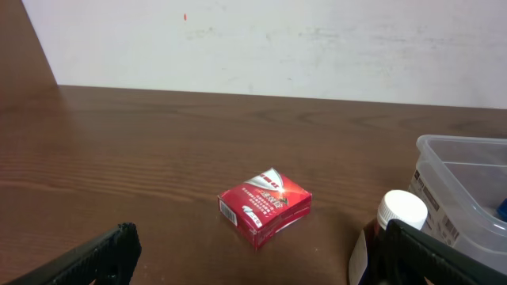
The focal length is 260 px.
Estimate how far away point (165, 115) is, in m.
0.530
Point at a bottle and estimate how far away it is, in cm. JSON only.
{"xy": [402, 206], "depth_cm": 18.4}
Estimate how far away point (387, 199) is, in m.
0.190
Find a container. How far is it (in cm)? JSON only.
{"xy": [472, 170], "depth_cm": 30.7}
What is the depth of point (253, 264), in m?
0.261
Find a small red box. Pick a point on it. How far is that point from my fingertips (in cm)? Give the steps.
Where the fingertips would meet: at (252, 234), depth ~ 9.5 cm
Small red box: at (263, 205), depth ~ 27.8 cm
Forward = object depth - fingertip depth = 27.8 - 9.5 = 18.3 cm
Right of the fingertips ~ 0.9 cm
Down from the fingertips ~ 3.3 cm
Straight-line distance = sqrt(forward**2 + right**2 + down**2) = sqrt(18.3**2 + 0.9**2 + 3.3**2) = 18.6 cm
